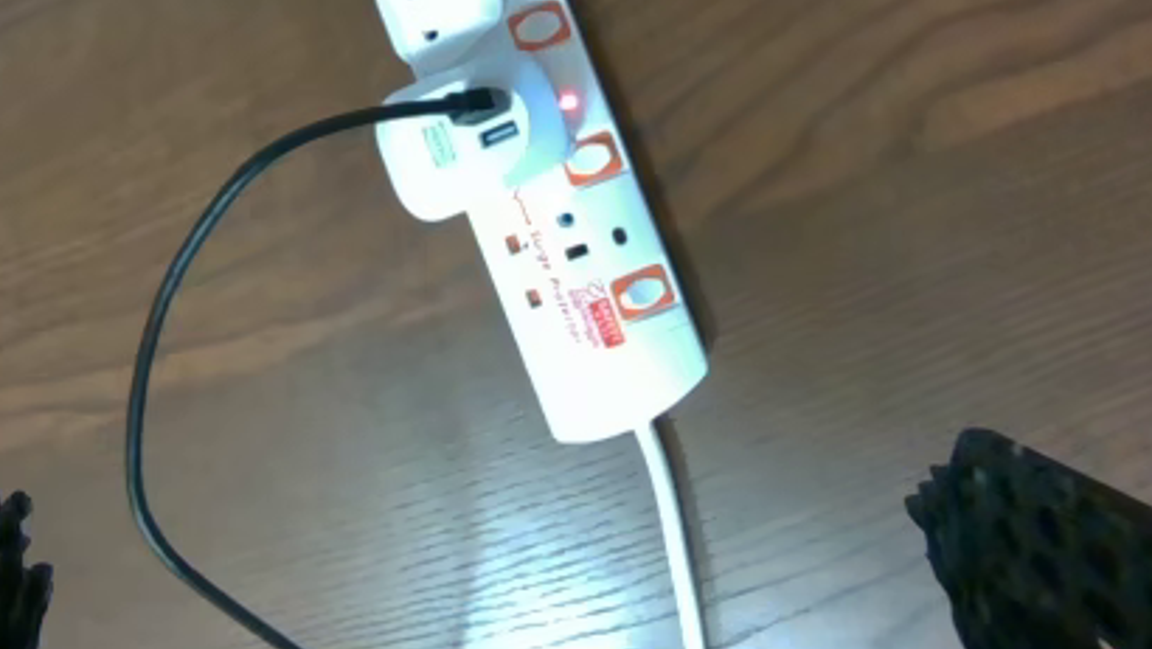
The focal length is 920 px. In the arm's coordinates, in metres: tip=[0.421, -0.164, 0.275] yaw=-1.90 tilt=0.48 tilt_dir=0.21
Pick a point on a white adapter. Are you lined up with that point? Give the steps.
White adapter: at (529, 167)
Spot straight below the gripper: (625, 285)
Gap right in the picture ≈ -0.033 m
Gap up in the picture ≈ 0.044 m
Picture right, in the arm's axes = (cos(yaw), sin(yaw)) = (cos(-1.90), sin(-1.90)) = (-0.323, -0.946)
Picture up, in the arm's axes = (-sin(yaw), cos(yaw)) = (0.946, -0.323)
Move = gap right · picture right + gap up · picture up = -0.033 · (-0.323, -0.946) + 0.044 · (0.946, -0.323) = (0.052, 0.017) m
Target = tip + move = (0.421, -0.164) + (0.052, 0.017) = (0.473, -0.147) m
Distance to move = √(0.052² + 0.017²) = 0.055 m
Lined up (within 0.02 m)? 0.055 ≥ 0.02, so no
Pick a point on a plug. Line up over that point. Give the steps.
Plug: at (462, 155)
Spot straight below the gripper: (625, 285)
Gap right in the picture ≈ -0.055 m
Gap up in the picture ≈ 0.048 m
Picture right, in the arm's axes = (cos(yaw), sin(yaw)) = (cos(-1.90), sin(-1.90)) = (-0.323, -0.946)
Picture up, in the arm's axes = (-sin(yaw), cos(yaw)) = (0.946, -0.323)
Move = gap right · picture right + gap up · picture up = -0.055 · (-0.323, -0.946) + 0.048 · (0.946, -0.323) = (0.063, 0.037) m
Target = tip + move = (0.421, -0.164) + (0.063, 0.037) = (0.484, -0.127) m
Distance to move = √(0.063² + 0.037²) = 0.073 m
Lined up before moving (within 0.02 m)? 0.073 ≥ 0.02, so no
